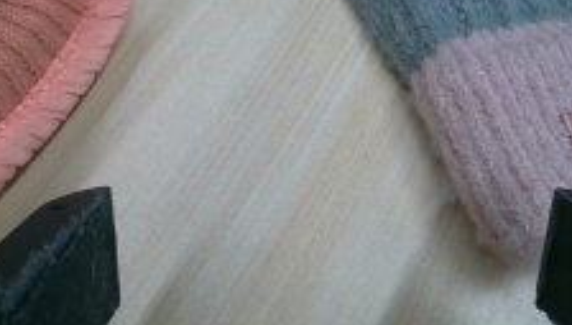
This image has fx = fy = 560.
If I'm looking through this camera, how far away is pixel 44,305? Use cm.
6.5 centimeters
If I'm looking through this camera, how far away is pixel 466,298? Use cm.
12.1 centimeters
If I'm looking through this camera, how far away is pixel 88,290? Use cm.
7.8 centimeters
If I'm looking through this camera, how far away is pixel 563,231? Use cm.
8.6 centimeters
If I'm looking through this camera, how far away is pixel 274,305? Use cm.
11.7 centimeters
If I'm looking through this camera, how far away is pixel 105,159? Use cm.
13.0 centimeters
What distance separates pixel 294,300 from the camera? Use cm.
11.8 centimeters
